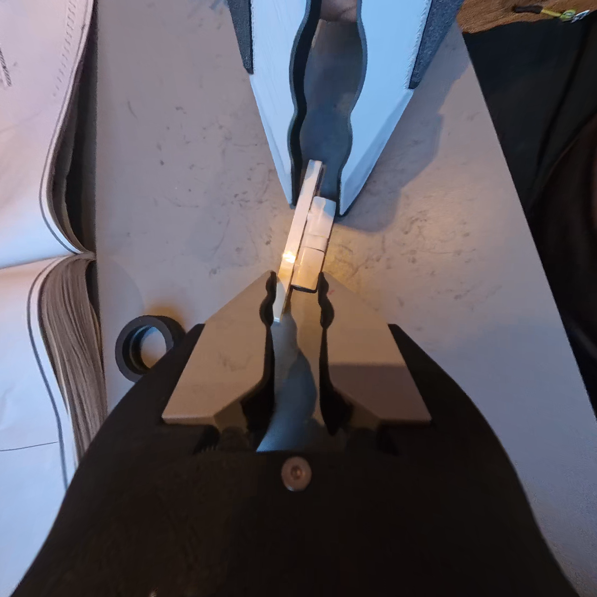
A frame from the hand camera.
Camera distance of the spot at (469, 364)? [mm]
136 millimetres
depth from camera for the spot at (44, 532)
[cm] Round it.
15 centimetres
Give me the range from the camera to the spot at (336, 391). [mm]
70 millimetres
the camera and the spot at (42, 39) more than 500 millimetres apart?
nope
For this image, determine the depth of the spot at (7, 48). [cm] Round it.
22 centimetres
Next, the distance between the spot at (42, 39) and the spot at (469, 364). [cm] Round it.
41 centimetres
